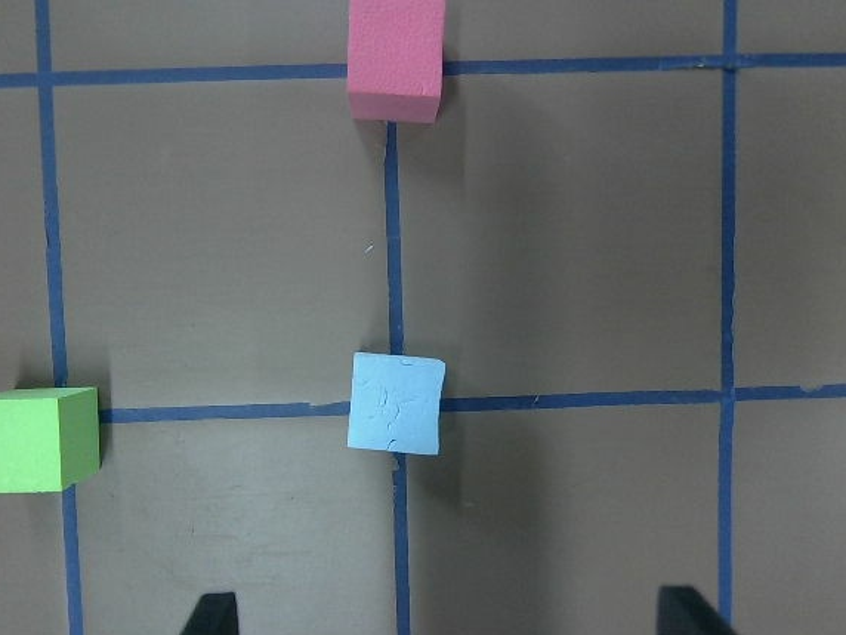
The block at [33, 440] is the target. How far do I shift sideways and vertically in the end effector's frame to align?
9.7 in to the left, 1.1 in down

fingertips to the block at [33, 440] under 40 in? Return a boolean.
True

